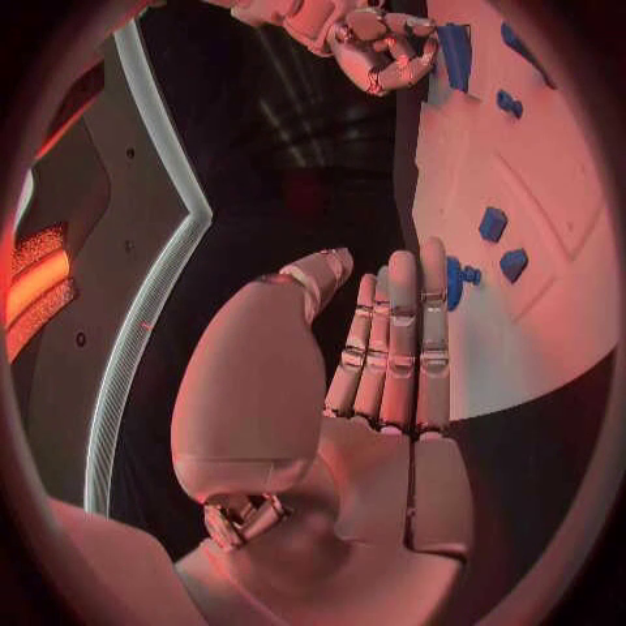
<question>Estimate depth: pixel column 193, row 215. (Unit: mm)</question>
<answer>1101 mm.</answer>
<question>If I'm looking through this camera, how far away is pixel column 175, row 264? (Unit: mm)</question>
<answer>1046 mm.</answer>
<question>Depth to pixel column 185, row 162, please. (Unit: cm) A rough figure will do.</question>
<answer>86 cm.</answer>
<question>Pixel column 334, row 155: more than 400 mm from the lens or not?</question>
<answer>Yes.</answer>
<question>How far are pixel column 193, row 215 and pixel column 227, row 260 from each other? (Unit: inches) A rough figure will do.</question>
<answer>21 in.</answer>
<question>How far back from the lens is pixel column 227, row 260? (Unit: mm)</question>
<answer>1005 mm.</answer>
